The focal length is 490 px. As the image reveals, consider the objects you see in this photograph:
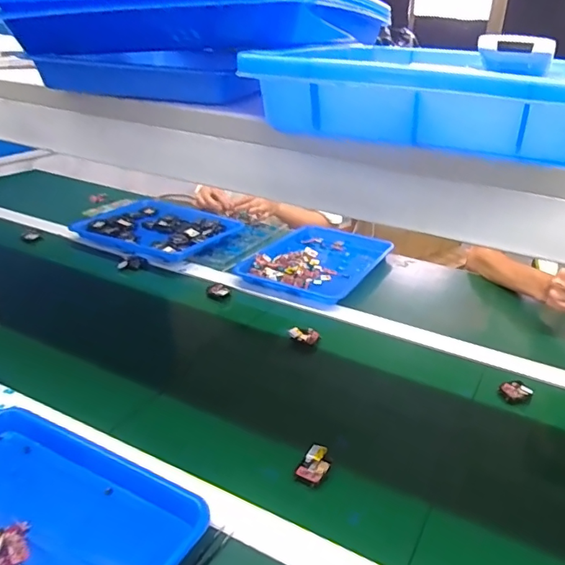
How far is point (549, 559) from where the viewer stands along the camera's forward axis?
471mm

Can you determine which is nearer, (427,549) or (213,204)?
(427,549)

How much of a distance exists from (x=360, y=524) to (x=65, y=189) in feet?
4.88

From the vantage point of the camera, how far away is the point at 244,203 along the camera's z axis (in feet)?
4.08

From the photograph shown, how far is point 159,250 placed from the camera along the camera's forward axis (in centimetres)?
107.7

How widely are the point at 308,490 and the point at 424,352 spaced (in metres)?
0.33

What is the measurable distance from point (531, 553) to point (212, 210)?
1.02 meters

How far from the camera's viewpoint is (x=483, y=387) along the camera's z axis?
27.59 inches

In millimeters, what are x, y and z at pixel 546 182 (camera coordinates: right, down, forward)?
(149, -57, 256)

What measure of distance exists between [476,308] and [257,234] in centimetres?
54.1

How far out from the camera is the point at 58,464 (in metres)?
0.60

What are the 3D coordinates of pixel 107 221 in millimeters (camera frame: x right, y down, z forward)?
(-381, -135, 1186)

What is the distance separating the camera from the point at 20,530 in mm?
520

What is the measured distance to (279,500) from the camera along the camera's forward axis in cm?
56.9

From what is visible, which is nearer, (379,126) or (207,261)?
(379,126)

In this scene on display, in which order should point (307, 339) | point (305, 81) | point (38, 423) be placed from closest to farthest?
point (305, 81), point (38, 423), point (307, 339)

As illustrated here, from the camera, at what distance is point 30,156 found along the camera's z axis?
2.12 m

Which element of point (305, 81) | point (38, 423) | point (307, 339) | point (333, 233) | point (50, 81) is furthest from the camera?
point (333, 233)

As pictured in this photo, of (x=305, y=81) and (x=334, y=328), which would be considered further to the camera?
(x=334, y=328)

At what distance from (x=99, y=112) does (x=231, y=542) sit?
1.378 ft

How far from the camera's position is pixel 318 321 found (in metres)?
0.85

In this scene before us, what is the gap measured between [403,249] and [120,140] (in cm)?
194.4

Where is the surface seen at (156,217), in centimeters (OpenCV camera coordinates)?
(-29.1, -15.6, 125.6)
